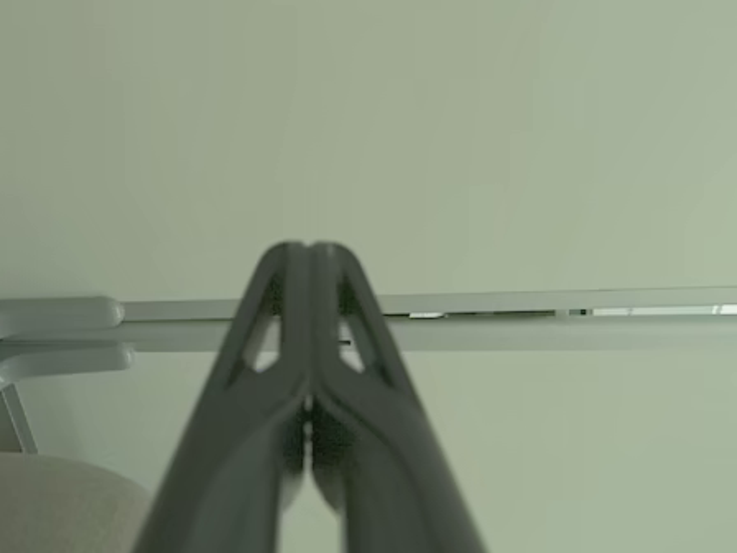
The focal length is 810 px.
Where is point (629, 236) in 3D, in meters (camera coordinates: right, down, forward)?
(0.287, -0.045, 0.924)

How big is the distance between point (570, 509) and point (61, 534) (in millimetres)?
744

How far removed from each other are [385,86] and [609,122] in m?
0.231

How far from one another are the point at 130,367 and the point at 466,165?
481 millimetres

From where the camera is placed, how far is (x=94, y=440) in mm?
1058

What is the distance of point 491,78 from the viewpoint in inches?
31.92

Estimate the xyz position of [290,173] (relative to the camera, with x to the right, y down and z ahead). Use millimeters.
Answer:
(-83, -110, 857)

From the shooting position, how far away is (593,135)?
0.853 metres

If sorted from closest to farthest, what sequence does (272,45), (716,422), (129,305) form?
(272,45), (129,305), (716,422)

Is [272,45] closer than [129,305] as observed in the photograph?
Yes

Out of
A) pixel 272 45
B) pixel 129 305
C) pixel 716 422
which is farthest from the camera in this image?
pixel 716 422

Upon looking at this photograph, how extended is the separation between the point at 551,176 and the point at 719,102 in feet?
0.572

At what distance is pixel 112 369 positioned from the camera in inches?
38.42

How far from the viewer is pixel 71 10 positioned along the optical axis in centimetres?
74.3

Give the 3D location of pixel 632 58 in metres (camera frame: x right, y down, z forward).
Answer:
(0.254, -0.211, 0.807)

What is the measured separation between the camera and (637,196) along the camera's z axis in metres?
0.897

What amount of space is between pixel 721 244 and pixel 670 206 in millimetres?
84

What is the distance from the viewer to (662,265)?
950mm

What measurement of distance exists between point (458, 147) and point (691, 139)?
238 mm

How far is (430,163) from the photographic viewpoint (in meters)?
0.860

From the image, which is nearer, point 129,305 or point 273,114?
point 273,114

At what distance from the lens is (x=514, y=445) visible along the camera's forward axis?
3.603 ft
